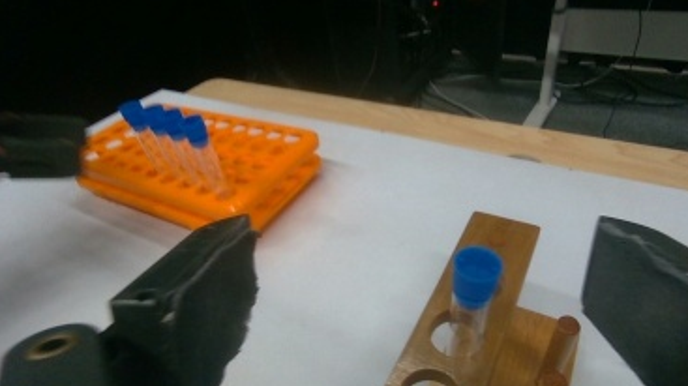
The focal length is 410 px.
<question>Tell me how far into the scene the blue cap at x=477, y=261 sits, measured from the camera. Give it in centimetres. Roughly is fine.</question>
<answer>14 centimetres</answer>
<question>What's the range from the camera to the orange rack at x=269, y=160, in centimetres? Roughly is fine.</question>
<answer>36 centimetres</answer>
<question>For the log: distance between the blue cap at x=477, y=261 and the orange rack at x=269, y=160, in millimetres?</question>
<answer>260 millimetres</answer>
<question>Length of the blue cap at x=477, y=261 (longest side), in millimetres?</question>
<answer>22 millimetres</answer>
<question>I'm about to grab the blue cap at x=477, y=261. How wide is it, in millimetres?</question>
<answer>15 millimetres</answer>
